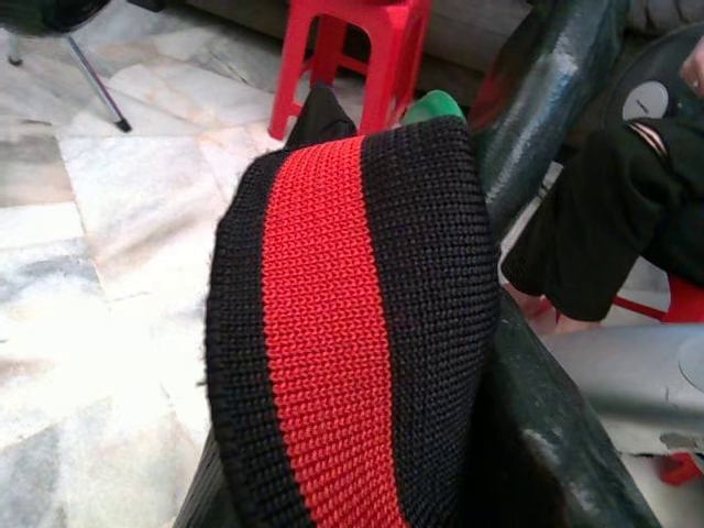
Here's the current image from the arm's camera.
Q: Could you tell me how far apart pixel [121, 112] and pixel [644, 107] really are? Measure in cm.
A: 126.5 cm
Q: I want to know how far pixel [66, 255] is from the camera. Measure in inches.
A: 35.9 in
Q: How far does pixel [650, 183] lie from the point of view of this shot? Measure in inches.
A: 23.0 in
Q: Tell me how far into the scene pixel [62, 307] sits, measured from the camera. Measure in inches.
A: 33.4 in
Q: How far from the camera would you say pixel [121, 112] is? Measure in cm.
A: 118.3 cm
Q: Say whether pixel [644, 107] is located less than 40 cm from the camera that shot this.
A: No
